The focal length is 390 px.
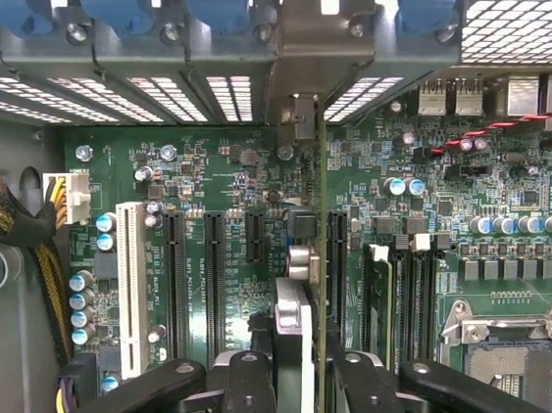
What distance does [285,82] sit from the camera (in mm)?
105

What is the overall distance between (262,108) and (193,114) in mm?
30

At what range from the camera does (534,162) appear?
0.659ft

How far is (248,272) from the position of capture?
198 mm

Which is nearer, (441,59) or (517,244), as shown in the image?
(441,59)

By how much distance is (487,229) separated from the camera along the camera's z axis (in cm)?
19.5

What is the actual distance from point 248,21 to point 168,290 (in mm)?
149

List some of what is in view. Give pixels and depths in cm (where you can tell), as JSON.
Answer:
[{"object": "processor socket", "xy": [508, 355], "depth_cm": 20.6}, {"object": "gpu", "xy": [321, 208]}, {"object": "motherboard", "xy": [205, 172], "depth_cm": 19.4}]

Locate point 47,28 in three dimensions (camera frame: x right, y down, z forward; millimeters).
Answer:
(-48, -37, 79)

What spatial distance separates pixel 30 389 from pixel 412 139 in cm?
21.2

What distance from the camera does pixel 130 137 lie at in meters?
0.19

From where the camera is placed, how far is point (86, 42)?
3.26 inches

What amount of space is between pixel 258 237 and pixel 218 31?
0.409 ft

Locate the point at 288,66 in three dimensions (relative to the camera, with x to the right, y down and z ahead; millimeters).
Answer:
(3, -33, 91)

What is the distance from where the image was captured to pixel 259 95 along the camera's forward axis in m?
0.12

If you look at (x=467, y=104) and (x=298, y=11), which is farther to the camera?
(x=467, y=104)

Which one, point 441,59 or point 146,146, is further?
point 146,146

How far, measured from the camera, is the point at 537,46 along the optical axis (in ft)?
0.46
